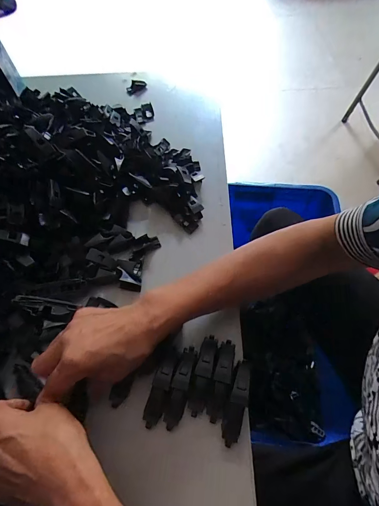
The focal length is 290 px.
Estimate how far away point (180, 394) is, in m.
0.297
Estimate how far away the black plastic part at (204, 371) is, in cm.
31.1
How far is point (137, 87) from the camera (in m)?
0.576
